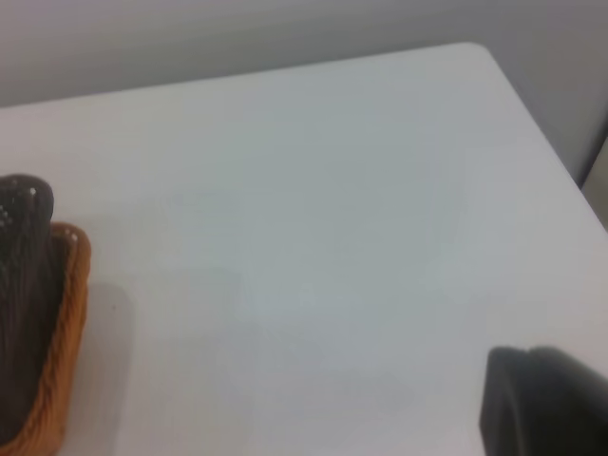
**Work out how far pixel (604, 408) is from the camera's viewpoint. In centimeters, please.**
9.8 cm

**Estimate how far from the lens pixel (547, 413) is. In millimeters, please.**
96 mm

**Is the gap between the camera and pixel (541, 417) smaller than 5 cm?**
No

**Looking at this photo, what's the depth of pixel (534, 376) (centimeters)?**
10.8 cm

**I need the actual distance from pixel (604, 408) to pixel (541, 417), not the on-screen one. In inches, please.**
0.5 in

